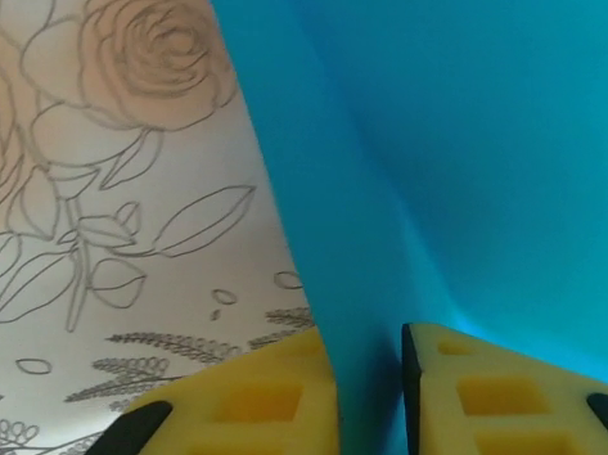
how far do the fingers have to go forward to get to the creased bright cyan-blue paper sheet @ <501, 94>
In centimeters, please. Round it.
In the pointing direction, the distance still to close between the jaws and the creased bright cyan-blue paper sheet @ <501, 94> is 3 centimeters.
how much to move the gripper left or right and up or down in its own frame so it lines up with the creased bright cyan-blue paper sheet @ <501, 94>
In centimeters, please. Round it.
In the gripper's frame, pointing the fingers straight at the creased bright cyan-blue paper sheet @ <501, 94> calls for a shift of 3 centimeters right and 4 centimeters up.
